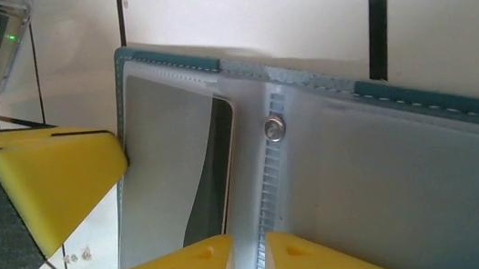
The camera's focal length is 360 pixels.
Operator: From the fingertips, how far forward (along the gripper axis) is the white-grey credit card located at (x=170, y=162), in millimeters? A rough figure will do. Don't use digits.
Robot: thirty-eight millimetres
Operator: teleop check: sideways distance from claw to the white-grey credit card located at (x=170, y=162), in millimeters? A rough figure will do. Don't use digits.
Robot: left: twenty-seven millimetres
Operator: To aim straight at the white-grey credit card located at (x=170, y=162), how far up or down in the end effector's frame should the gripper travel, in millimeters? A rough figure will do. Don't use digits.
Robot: up: three millimetres
